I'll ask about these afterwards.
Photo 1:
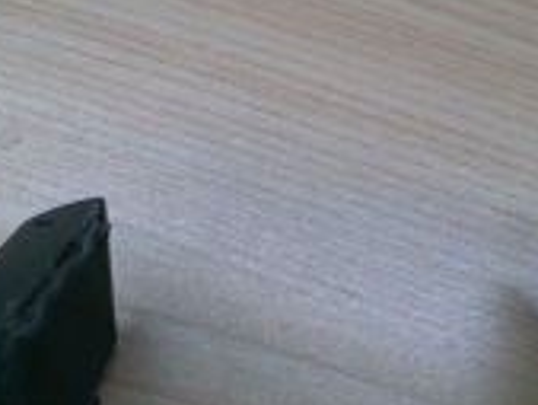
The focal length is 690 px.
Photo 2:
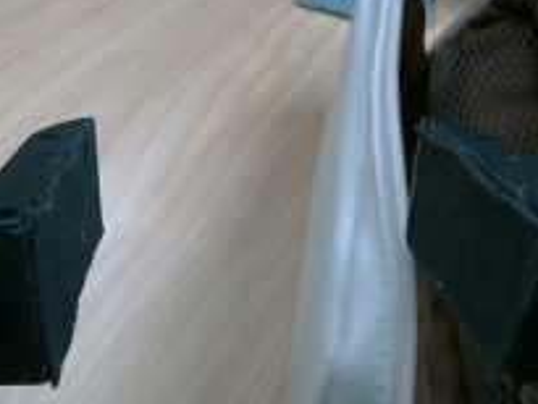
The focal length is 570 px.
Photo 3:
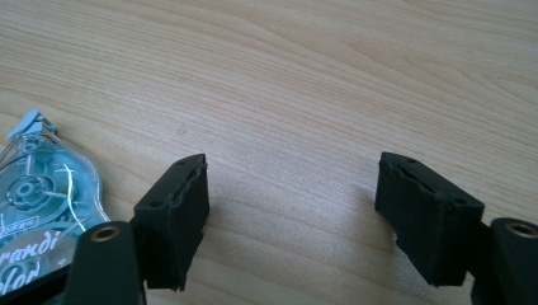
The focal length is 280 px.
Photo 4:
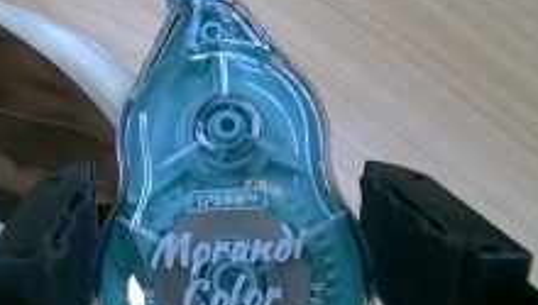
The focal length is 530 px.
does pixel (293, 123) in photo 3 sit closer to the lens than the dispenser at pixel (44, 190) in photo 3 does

Nope.

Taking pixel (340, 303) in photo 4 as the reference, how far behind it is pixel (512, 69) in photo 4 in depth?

221 millimeters.

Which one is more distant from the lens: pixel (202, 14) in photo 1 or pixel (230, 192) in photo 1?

Pixel (202, 14) in photo 1.

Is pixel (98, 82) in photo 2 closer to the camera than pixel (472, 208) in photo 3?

Nope.

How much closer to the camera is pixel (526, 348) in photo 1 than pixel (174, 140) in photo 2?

160 millimeters.

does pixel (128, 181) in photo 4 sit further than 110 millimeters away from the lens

Nope.

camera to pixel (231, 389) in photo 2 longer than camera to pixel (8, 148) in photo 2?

Nope.

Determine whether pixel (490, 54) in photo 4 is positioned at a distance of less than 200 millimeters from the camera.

Nope.

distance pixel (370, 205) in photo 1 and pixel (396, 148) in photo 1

13 millimeters.

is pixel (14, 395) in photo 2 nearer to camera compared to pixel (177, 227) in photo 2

Yep.

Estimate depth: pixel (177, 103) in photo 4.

83 millimeters.

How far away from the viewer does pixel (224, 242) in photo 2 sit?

234 millimeters.

